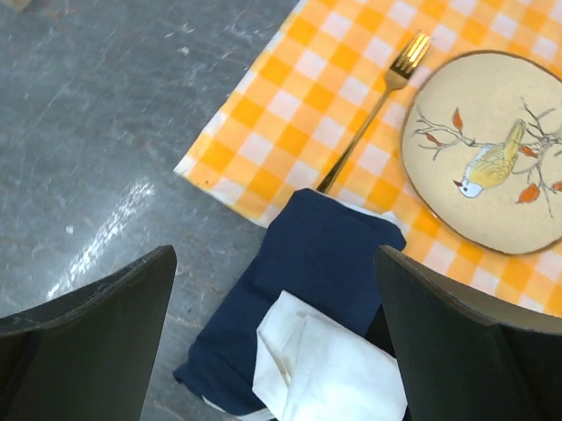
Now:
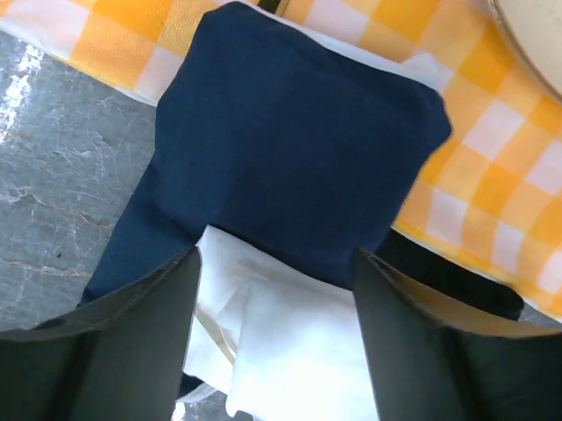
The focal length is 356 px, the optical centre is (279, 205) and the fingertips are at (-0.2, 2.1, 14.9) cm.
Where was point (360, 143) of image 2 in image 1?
[362, 246]
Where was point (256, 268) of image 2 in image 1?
[308, 314]
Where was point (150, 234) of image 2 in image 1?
[248, 297]
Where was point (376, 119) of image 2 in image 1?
[369, 235]
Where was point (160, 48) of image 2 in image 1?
[270, 205]
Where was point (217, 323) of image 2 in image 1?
[280, 356]
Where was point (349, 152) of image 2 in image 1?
[357, 250]
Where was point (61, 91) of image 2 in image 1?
[220, 221]
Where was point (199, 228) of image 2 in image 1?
[276, 293]
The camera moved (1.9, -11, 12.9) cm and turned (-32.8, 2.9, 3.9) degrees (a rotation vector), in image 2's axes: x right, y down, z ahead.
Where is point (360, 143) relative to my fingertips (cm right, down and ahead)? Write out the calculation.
Same point in image 1: (362, 246)
Lens distortion: small
Corrected for the turn = (362, 246) rotated by (32.8, -2.9, -3.9) degrees = (346, 24)
Disparity in y = 24 − 143 = -119 px
Pixels from centre = 24 − 205 = -181 px
Depth = (focal length × move down − pixels from centre × move ahead) ÷ disparity = (356 × (-11) − (-181) × 12.9) ÷ (-119) = (-3916 − (-2334.9)) ÷ (-119) = -1581.1 ÷ (-119) = 13.3 cm
Right of the camera = (x − centre x) × depth ÷ focal length = (360 − 279) × 13.3 ÷ 356 = 3.0 cm
Down from the camera = (y − centre y) × depth ÷ focal length = (143 − 205) × 13.3 ÷ 356 = -2.3 cm
Offset = (right, down, depth) − fingertips = (3.0, -2.3, 13.3) − (-0.2, 2.1, 14.9) = (3.2, -4.4, -1.6) cm
Would closing now pinch that exact spot? no
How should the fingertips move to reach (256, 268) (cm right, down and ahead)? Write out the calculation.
Same point in image 1: (308, 314)
Lens distortion: small
Corrected for the turn = (308, 314) rotated by (32.8, -2.9, -3.9) degrees = (290, 103)
Disparity in y = 103 − 268 = -165 px
Pixels from centre = 103 − 205 = -102 px
Depth = (focal length × move down − pixels from centre × move ahead) ÷ disparity = (356 × (-11) − (-102) × 12.9) ÷ (-165) = (-3916 − (-1315.8)) ÷ (-165) = -2600.2 ÷ (-165) = 15.8 cm
Right of the camera = (x − centre x) × depth ÷ focal length = (256 − 279) × 15.8 ÷ 356 = -1.0 cm
Down from the camera = (y − centre y) × depth ÷ focal length = (268 − 205) × 15.8 ÷ 356 = 2.8 cm
Offset = (right, down, depth) − fingertips = (-1.0, 2.8, 15.8) − (-0.2, 2.1, 14.9) = (-0.8, 0.7, 0.9) cm
Would closing now pinch that exact spot? maybe
